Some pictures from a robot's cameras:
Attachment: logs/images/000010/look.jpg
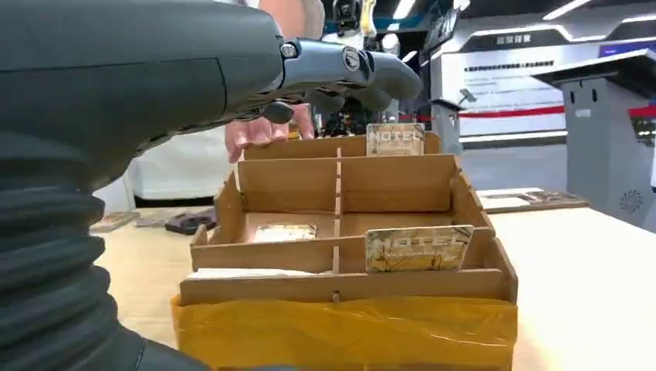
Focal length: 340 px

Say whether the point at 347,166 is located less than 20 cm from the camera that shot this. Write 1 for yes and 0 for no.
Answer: 0
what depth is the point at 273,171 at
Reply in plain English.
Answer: It's 30.6 cm away.
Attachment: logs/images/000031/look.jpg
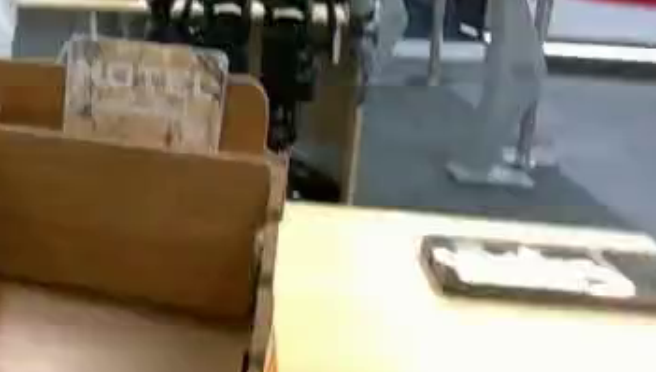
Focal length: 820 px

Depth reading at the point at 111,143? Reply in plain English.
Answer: Around 24.1 cm.
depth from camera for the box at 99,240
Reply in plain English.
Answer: The depth is 25.5 cm.
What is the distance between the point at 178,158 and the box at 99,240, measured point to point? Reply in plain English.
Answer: It's about 4.1 cm.
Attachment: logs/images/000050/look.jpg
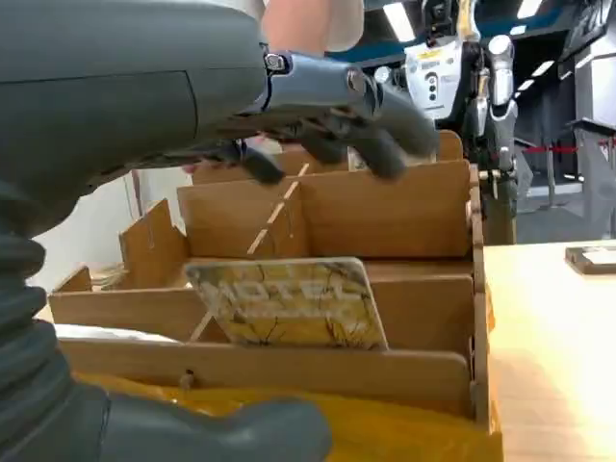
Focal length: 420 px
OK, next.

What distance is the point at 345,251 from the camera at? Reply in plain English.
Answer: Depth: 25.5 cm.
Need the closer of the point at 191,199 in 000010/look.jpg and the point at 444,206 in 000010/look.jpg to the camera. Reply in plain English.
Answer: The point at 444,206 in 000010/look.jpg is nearer.
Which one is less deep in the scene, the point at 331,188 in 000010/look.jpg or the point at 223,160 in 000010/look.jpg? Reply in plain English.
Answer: The point at 331,188 in 000010/look.jpg is closer.
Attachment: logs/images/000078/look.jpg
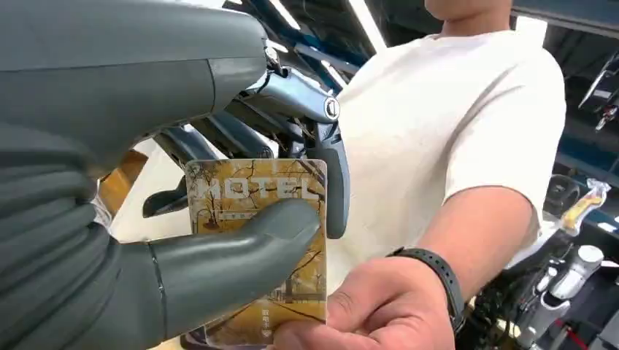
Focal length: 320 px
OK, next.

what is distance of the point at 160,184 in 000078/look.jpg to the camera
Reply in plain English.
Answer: The point at 160,184 in 000078/look.jpg sits about 48.4 cm away.
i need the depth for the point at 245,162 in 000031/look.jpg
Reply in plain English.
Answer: It's about 24.3 cm away.
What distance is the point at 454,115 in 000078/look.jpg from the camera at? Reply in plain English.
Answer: Depth: 47.7 cm.
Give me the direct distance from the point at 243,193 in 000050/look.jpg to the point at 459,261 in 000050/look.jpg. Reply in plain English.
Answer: Straight line: 13.9 cm.
